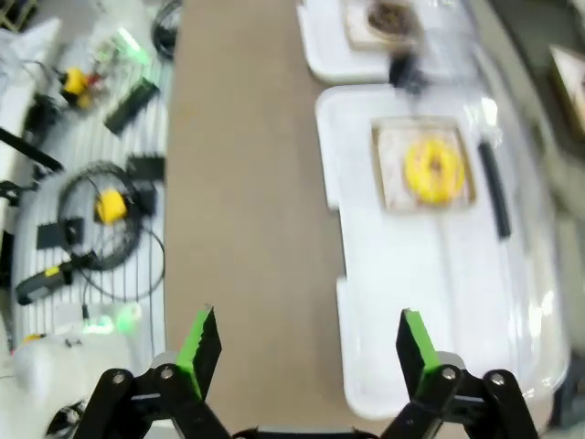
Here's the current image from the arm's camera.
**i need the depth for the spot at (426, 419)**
72 mm

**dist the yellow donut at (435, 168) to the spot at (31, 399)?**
625 mm

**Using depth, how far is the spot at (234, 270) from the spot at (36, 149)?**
468 mm

